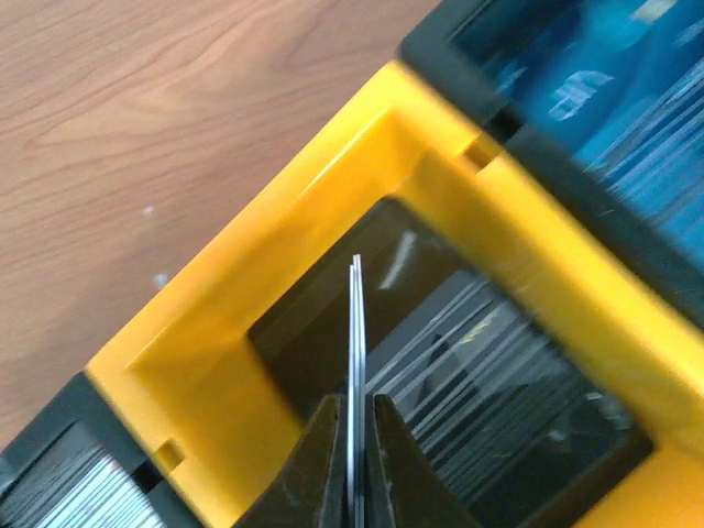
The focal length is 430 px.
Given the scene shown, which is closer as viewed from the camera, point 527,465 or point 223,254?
point 223,254

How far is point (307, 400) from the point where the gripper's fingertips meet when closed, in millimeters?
82

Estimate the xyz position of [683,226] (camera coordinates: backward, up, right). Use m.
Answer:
(-0.150, 0.014, 0.118)

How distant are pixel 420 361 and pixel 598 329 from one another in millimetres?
65

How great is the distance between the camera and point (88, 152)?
21.0cm

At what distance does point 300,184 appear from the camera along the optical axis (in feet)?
0.372

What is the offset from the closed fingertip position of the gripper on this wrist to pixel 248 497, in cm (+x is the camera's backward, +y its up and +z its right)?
(-2.2, -2.9, -2.9)

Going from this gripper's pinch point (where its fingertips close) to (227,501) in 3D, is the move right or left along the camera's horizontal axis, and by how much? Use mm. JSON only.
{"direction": "left", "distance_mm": 33}

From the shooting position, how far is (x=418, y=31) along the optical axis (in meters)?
0.111

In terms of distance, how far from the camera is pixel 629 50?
155 mm

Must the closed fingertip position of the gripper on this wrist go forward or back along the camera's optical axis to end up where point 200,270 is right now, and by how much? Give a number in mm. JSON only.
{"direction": "forward", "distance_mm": 20}

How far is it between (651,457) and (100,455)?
17.8 centimetres

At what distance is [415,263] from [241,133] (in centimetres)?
10.1

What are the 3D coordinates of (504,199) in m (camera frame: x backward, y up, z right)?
(-0.107, 0.016, 0.039)

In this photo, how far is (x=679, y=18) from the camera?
15.2 centimetres

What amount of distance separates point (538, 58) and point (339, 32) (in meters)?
0.088

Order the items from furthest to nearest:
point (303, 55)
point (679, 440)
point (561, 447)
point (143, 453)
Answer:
1. point (303, 55)
2. point (561, 447)
3. point (679, 440)
4. point (143, 453)

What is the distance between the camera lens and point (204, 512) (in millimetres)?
109

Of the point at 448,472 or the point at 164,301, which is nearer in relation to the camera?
the point at 164,301

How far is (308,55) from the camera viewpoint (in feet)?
0.647

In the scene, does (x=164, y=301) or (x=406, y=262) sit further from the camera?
(x=406, y=262)

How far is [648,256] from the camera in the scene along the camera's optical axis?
0.326 feet

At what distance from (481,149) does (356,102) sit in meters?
0.034

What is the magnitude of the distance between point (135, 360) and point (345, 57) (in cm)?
15.4

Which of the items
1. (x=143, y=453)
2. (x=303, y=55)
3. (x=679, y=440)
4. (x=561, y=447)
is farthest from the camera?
(x=303, y=55)

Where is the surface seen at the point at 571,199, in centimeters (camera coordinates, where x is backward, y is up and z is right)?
(-10.3, 1.6, 5.4)

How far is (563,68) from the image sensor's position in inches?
6.28
